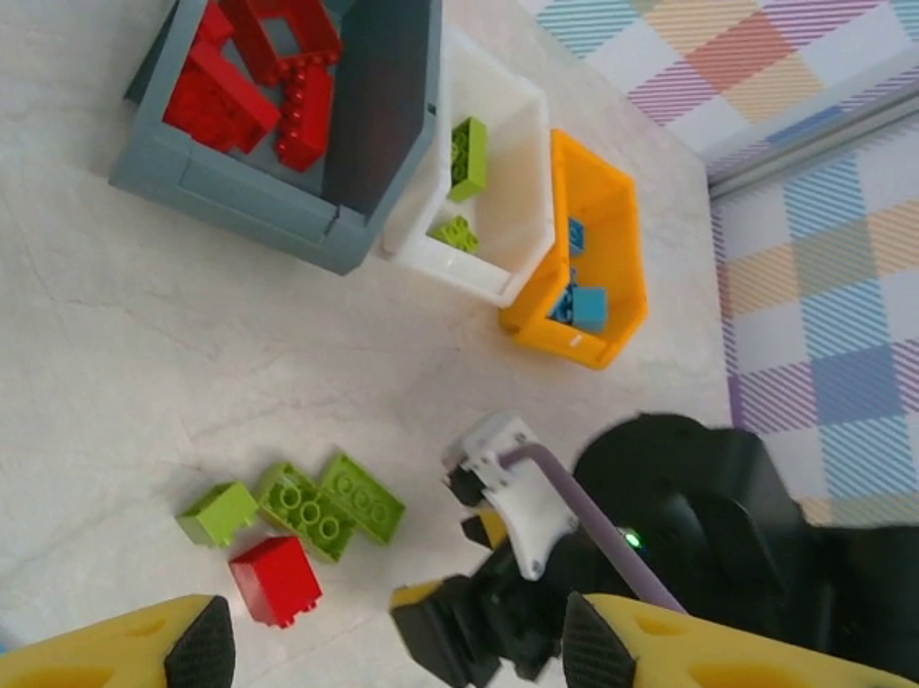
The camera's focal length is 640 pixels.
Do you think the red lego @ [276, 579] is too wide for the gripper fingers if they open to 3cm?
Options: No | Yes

Yes

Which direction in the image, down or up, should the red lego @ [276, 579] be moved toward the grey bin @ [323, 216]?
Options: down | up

up

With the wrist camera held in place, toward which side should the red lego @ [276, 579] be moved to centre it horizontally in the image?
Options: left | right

right

